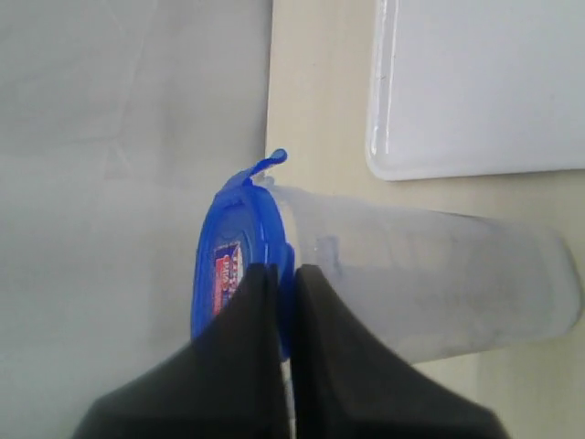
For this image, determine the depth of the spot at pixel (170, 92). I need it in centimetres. 53.4 centimetres.
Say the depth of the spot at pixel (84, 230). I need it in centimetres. 48.5 centimetres.
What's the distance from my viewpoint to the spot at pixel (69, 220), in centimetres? 47.9 centimetres.
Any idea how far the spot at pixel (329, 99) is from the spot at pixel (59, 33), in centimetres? 29.7 centimetres.
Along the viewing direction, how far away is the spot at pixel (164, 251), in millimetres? 521 millimetres.
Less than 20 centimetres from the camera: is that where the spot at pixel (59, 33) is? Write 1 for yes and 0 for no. 0
